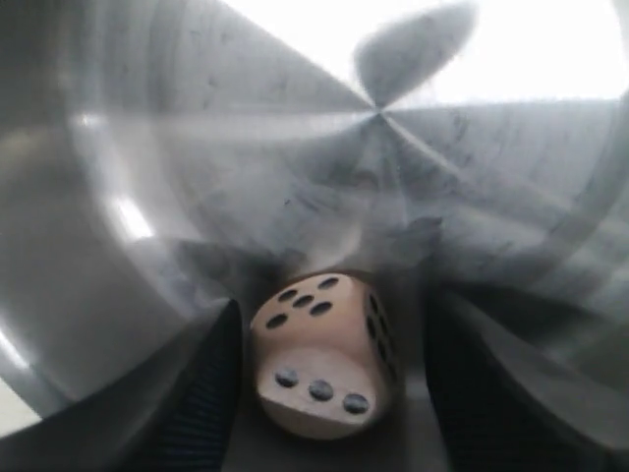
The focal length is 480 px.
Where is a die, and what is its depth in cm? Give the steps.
Position in the image: (326, 363)
Edges: (305, 278), (341, 436)
Size in the image = sqrt((341 - 305)**2 + (436 - 278)**2) = 162 px
Physical size ~ 3.7 cm
Distance = focal length * physical size / size in the image = 480 * 3.7 / 162 = 11.0 cm
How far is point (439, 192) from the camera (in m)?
0.117
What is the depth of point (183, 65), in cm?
11.6
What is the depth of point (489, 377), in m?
0.079
